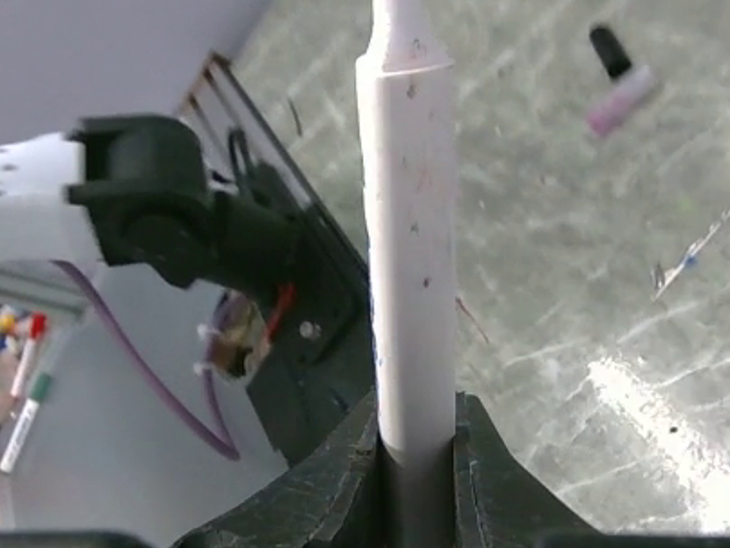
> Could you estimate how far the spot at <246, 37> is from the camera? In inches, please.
28.8 inches.
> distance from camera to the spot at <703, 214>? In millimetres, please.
299 millimetres.
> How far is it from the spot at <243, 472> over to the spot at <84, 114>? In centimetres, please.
41.0 centimetres.
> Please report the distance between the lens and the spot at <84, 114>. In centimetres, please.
72.1 centimetres.
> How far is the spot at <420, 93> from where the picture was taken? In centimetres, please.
8.7 centimetres.
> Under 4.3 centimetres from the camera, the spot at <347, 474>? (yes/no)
No.
